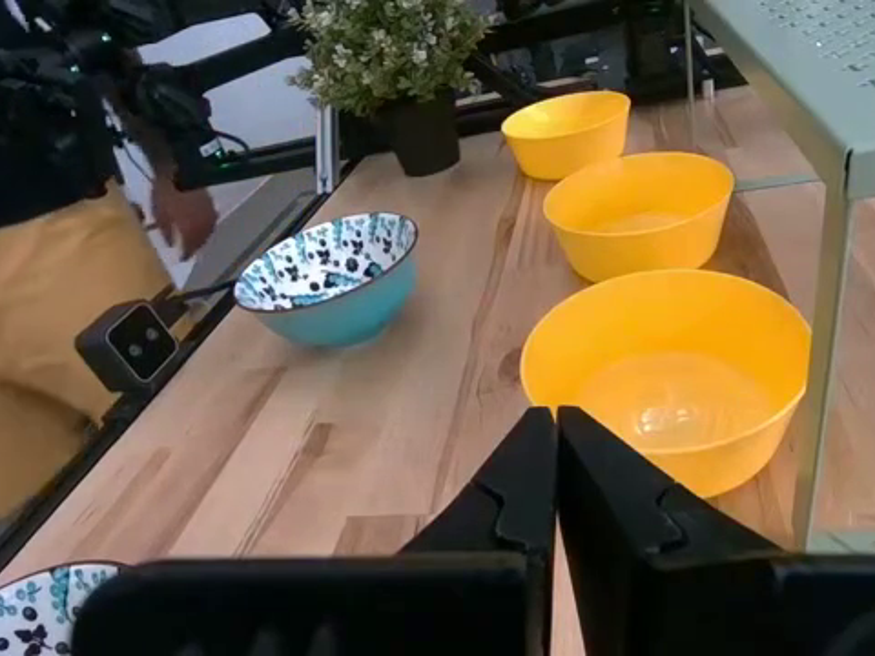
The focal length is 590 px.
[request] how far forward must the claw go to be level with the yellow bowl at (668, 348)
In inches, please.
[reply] 7.3 in
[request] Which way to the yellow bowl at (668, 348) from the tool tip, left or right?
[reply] right
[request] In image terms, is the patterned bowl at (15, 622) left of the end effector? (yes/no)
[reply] yes
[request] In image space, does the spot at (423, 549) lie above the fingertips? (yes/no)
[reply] no
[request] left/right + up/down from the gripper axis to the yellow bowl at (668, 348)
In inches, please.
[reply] right 2.9 in, down 2.4 in
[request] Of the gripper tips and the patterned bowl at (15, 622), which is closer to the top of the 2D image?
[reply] the gripper tips
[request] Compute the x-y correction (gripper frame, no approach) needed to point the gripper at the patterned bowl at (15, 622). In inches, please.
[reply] left 7.3 in, down 4.6 in
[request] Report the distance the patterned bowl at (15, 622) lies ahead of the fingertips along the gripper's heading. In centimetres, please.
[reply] 6.3 cm
